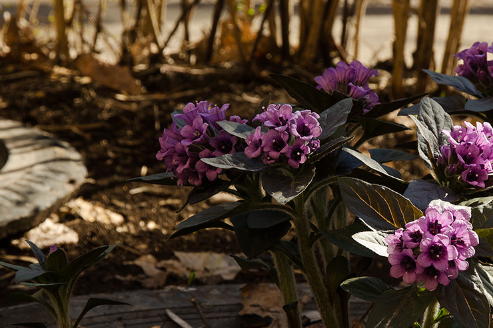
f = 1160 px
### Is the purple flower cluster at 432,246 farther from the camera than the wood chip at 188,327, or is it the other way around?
The wood chip.

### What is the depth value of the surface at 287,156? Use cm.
Roughly 69.0cm.

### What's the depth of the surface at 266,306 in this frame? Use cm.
Roughly 100.5cm.

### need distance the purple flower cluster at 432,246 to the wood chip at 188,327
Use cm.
Roughly 38.3cm.

